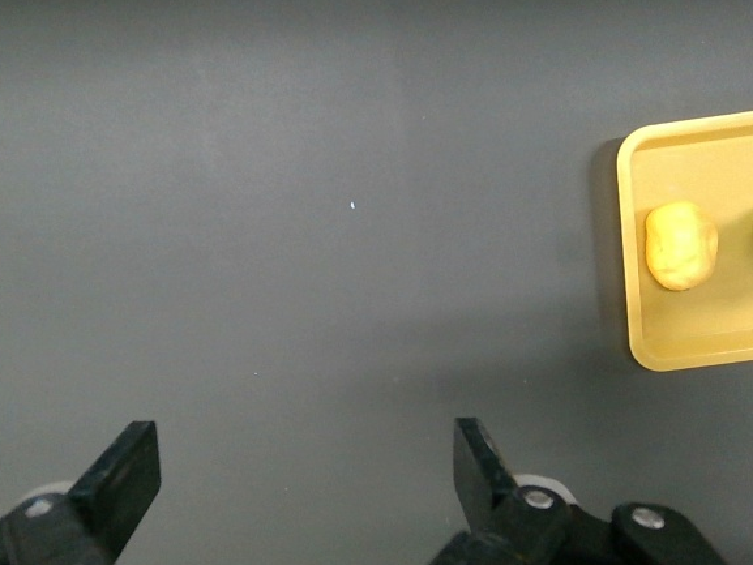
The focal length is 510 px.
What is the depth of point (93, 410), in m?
0.590
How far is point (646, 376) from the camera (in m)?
0.575
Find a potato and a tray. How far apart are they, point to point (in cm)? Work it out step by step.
Potato: at (681, 236), depth: about 51.2 cm
Tray: at (698, 158), depth: about 54.3 cm
Offset across the image: about 9.5 cm
Depth offset = 54.3 - 51.2 = 3.1 cm
Distance = sqrt(offset across the image^2 + depth offset^2) = sqrt(9.5^2 + 3.1^2) = 10.0 cm
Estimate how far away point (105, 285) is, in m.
0.573
